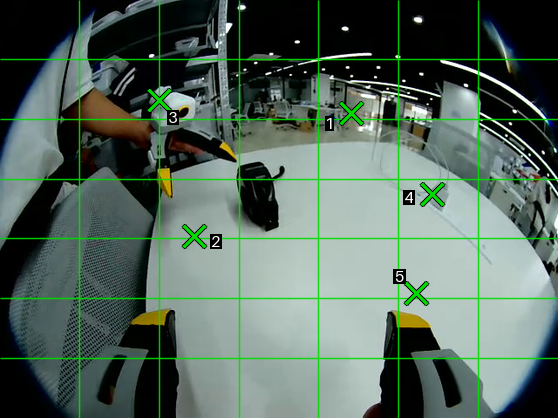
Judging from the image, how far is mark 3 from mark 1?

5.422 m

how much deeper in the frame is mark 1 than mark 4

3.926 m

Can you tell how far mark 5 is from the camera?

0.175 m

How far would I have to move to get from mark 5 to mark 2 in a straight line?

0.335 m

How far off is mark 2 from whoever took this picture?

0.277 m

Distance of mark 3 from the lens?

0.208 m

